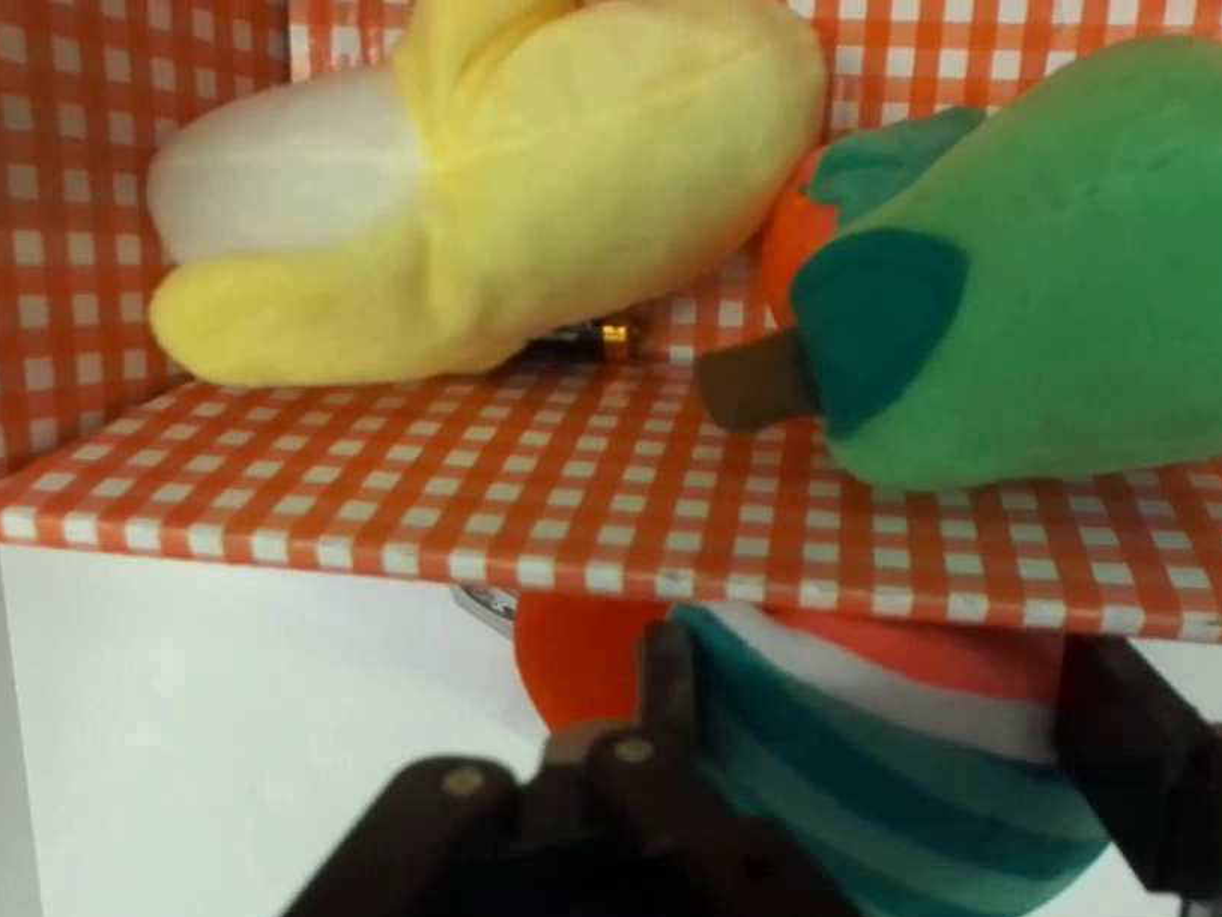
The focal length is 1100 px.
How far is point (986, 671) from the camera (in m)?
0.156
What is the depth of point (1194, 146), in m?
0.139
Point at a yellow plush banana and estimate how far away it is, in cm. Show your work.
Location: (456, 197)
Edge pixels: (149, 198), (781, 181)
Span in the image = √((781 - 149)² + (198 - 181)²) = 632 px
Actual span ≈ 11.5 cm
Distance = focal length · actual span / span in the image = 1100 · 11.5 / 632 = 20.0 cm
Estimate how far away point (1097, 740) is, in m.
0.153
